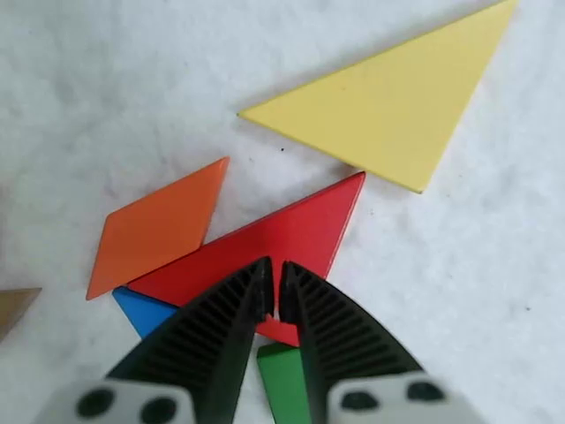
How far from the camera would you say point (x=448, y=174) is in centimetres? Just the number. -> 14.4
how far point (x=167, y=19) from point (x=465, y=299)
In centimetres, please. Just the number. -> 14.8
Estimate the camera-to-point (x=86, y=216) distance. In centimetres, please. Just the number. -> 15.1
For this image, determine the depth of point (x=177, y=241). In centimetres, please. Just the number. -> 14.7
